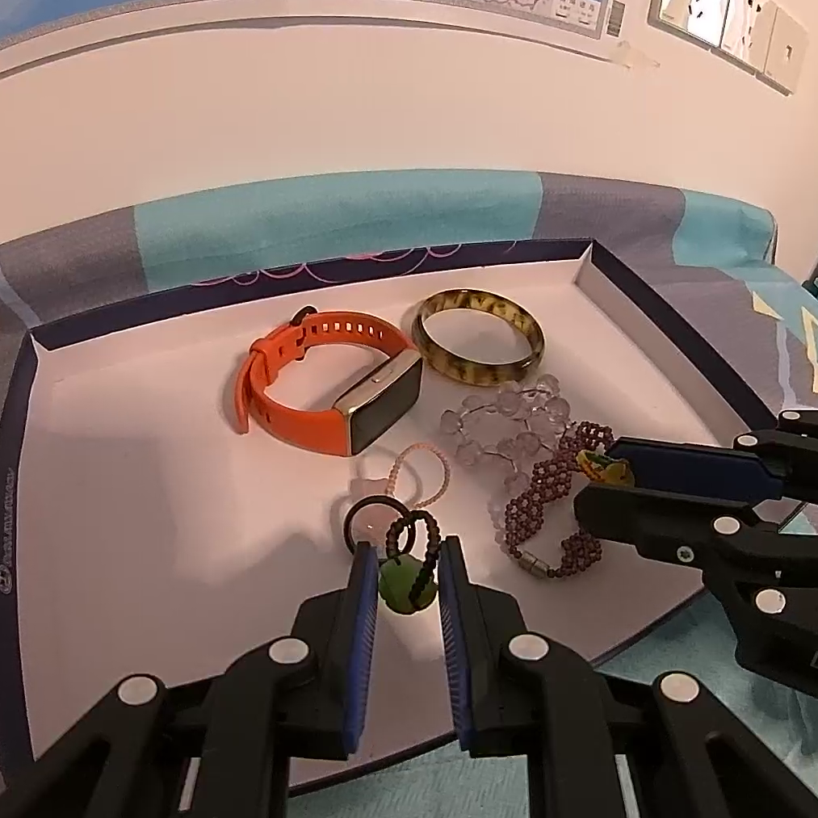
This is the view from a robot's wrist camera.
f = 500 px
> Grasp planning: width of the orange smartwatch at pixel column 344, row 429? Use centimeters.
Roughly 6.5 centimeters
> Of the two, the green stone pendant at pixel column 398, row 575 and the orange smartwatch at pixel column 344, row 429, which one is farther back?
The orange smartwatch
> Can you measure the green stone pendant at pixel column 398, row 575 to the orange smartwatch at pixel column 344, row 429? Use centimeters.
Roughly 5.5 centimeters
